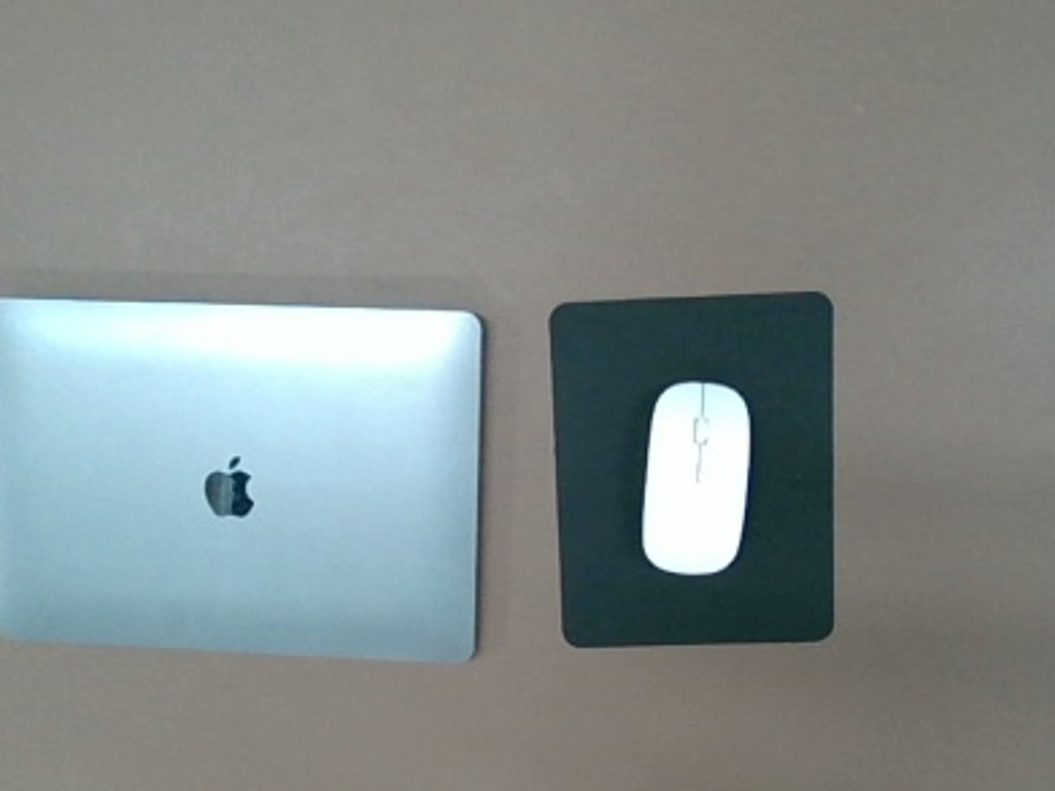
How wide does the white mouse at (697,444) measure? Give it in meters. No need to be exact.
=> 0.06 m
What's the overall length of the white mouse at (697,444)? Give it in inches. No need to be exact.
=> 4 in
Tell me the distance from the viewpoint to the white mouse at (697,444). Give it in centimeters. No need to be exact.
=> 60 cm
